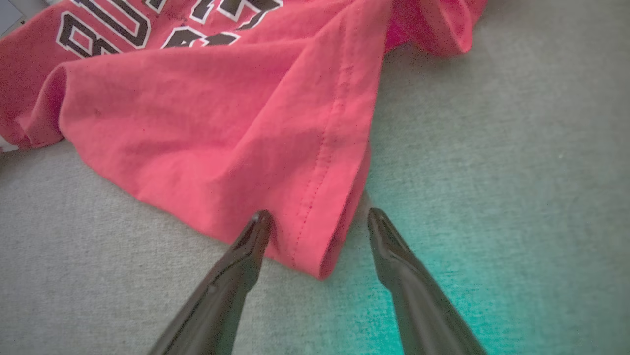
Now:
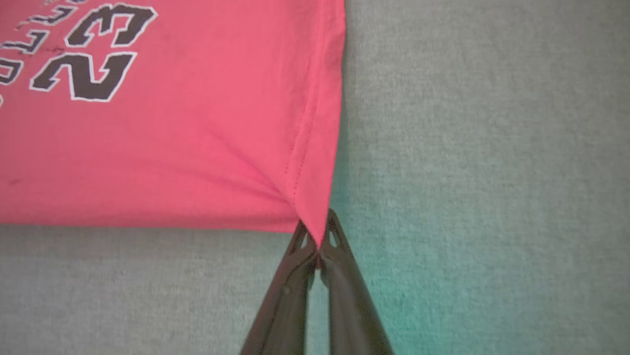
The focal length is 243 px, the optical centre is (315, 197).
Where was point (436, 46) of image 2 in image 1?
out of view
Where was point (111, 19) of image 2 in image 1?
out of view
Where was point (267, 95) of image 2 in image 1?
out of view
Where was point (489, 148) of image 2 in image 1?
out of view
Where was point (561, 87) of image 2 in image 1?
out of view
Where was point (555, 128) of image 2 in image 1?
out of view
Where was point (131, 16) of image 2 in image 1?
out of view
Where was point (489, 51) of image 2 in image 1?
out of view
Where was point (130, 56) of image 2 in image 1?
out of view
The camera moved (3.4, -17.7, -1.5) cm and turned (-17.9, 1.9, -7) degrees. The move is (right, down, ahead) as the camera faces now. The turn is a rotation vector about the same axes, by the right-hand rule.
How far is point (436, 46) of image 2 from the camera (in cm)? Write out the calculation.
Same point in image 1: out of view, so can't triangulate
Estimated depth: about 14.3 cm
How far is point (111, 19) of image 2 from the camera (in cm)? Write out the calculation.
Same point in image 1: out of view, so can't triangulate
Estimated depth: about 16.8 cm
